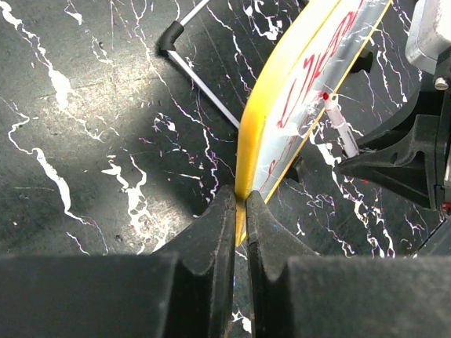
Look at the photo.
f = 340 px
[request] If the white marker at pixel x=338, y=122 and the thin metal rod at pixel x=174, y=55 swapped places, on which side of the thin metal rod at pixel x=174, y=55 would the white marker at pixel x=338, y=122 then be in the image, left or right?
[reply] left
[request] Between the thin metal rod at pixel x=174, y=55 and the white marker at pixel x=338, y=122, which would min() with key set to pixel x return, the thin metal rod at pixel x=174, y=55 or the white marker at pixel x=338, y=122?
[reply] the thin metal rod
